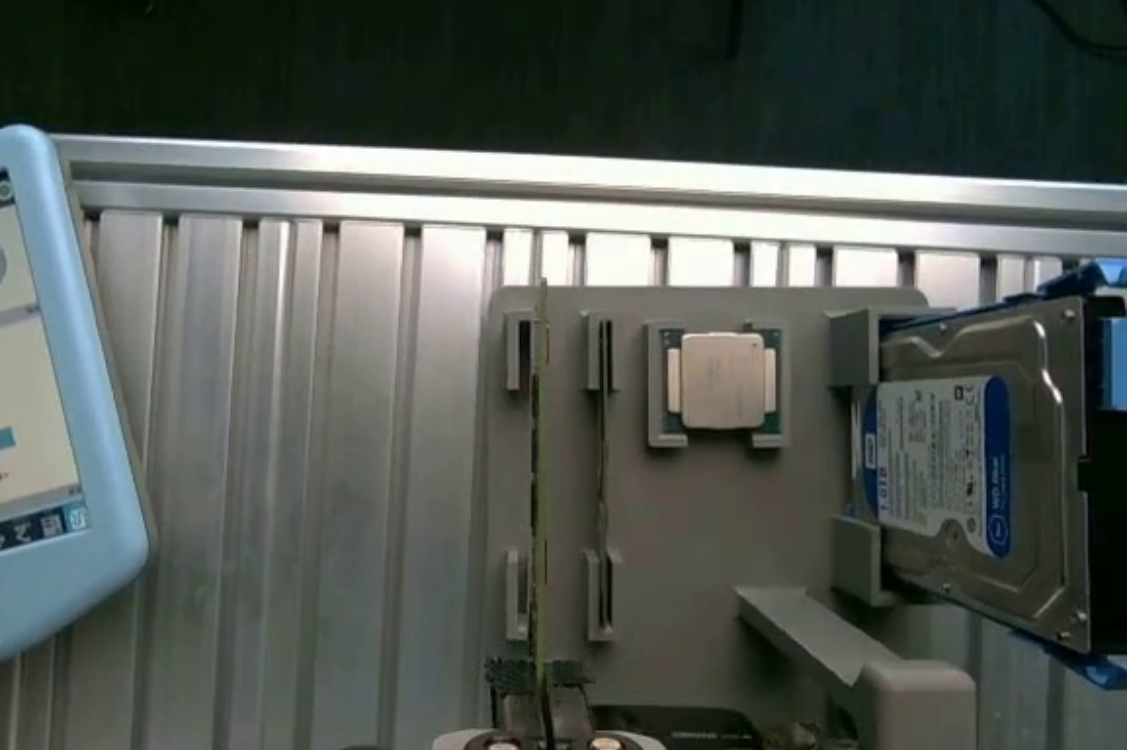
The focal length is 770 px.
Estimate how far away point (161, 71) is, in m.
1.232
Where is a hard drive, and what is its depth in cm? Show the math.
Location: (991, 481)
Edges: (990, 307), (990, 616)
Span in the image = 616 - 307 = 309 px
Real span ~ 10.2 cm
Distance = focal length * real span / span in the image = 770 * 10.2 / 309 = 25.4 cm
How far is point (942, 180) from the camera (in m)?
0.372
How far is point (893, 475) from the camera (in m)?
0.313
